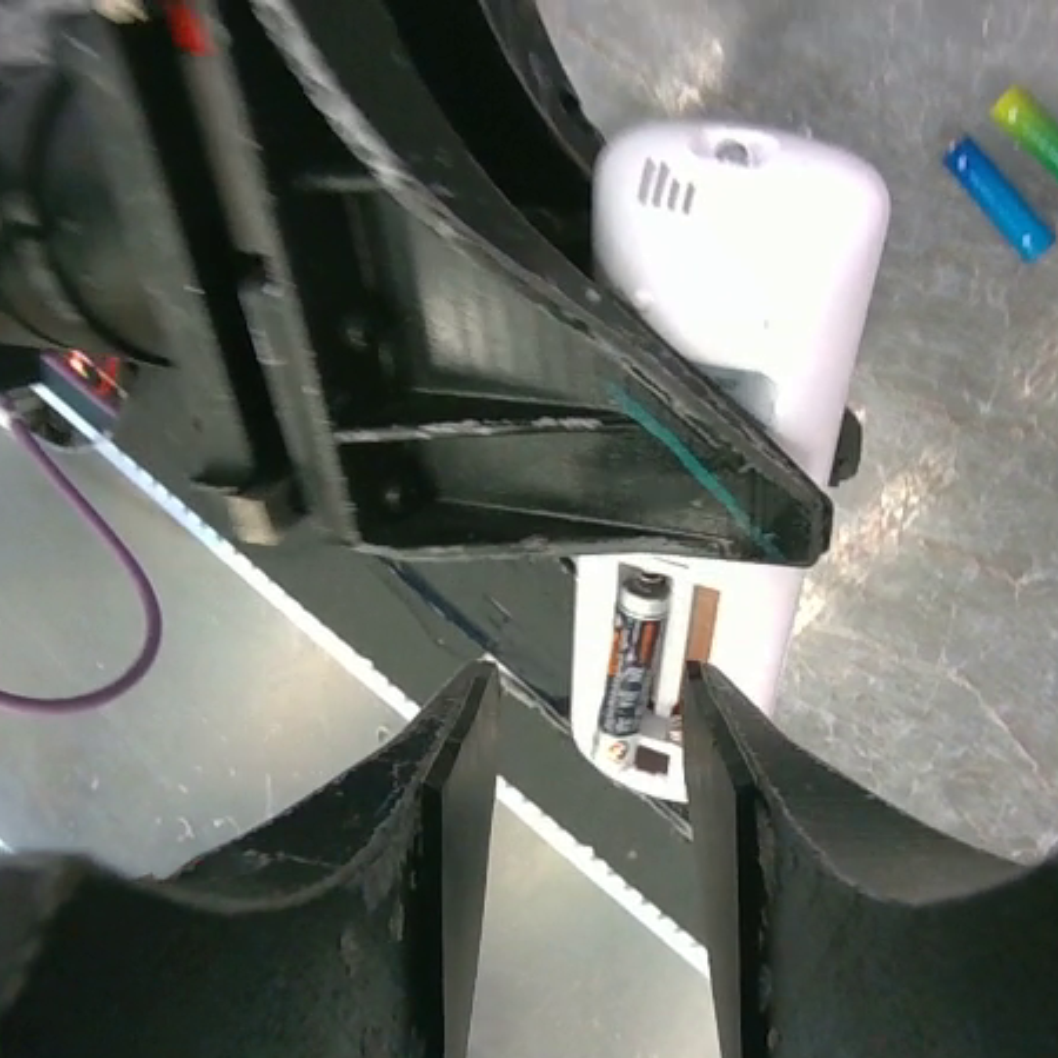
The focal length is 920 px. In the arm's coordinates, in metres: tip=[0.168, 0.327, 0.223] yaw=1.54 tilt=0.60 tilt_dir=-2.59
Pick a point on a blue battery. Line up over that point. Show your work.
Blue battery: at (993, 193)
Where the gripper would land: (645, 600)
Gap right in the picture ≈ 0.058 m
Gap up in the picture ≈ 0.072 m
Picture right, in the arm's axes = (cos(yaw), sin(yaw)) = (cos(1.54), sin(1.54)) = (0.031, 1.000)
Picture up, in the arm's axes = (-sin(yaw), cos(yaw)) = (-1.000, 0.031)
Move = gap right × picture right + gap up × picture up = 0.058 × (0.031, 1.000) + 0.072 × (-1.000, 0.031) = (-0.070, 0.060) m
Target = tip + move = (0.168, 0.327) + (-0.070, 0.060) = (0.098, 0.387) m
Distance to move = √((-0.070)² + 0.060²) = 0.092 m
Lined up before moving (within 0.02 m)? 0.092 ≥ 0.02, so no
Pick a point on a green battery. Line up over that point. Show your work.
Green battery: at (1019, 116)
Where the gripper would land: (645, 600)
Gap right in the picture ≈ 0.062 m
Gap up in the picture ≈ 0.093 m
Picture right, in the arm's axes = (cos(yaw), sin(yaw)) = (cos(1.54), sin(1.54)) = (0.031, 1.000)
Picture up, in the arm's axes = (-sin(yaw), cos(yaw)) = (-1.000, 0.031)
Move = gap right × picture right + gap up × picture up = 0.062 × (0.031, 1.000) + 0.093 × (-1.000, 0.031) = (-0.091, 0.065) m
Target = tip + move = (0.168, 0.327) + (-0.091, 0.065) = (0.077, 0.392) m
Distance to move = √((-0.091)² + 0.065²) = 0.112 m
Lined up before moving (within 0.02 m)? 0.112 ≥ 0.02, so no
